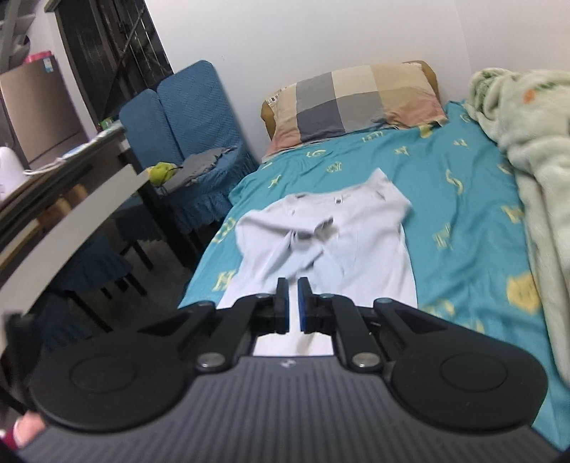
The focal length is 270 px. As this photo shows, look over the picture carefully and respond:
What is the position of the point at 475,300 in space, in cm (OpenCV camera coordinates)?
(24.4, 10.3, 27.3)

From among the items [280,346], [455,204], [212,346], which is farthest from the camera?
[455,204]

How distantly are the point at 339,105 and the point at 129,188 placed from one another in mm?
830

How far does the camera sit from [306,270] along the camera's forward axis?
1.389 feet

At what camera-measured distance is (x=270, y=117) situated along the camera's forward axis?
3.934 ft

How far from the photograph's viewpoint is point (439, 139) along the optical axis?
69.3 cm

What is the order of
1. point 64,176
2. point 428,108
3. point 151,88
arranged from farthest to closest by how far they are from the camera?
point 151,88 > point 428,108 > point 64,176

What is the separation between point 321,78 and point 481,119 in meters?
0.693

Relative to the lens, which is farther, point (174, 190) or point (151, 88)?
point (151, 88)

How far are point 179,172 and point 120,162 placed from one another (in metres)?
0.423

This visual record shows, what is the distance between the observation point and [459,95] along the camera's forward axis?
3.526 ft

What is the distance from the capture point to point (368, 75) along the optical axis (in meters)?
0.962

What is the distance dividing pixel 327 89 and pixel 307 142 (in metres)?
0.270

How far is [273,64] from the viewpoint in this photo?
1.176 metres

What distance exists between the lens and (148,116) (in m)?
1.298

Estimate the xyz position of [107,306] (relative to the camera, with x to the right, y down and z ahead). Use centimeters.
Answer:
(-111.6, 51.9, 128.4)

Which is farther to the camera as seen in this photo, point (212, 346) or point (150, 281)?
point (150, 281)

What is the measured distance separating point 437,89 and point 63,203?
1.505 m

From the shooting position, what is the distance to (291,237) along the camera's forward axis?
1.532 feet

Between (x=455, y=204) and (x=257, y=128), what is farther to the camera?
(x=257, y=128)

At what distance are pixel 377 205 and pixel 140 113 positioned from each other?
147.2 centimetres

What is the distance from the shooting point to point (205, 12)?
3.392 feet

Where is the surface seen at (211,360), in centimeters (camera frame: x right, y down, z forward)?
(-1.9, 3.3, 5.5)
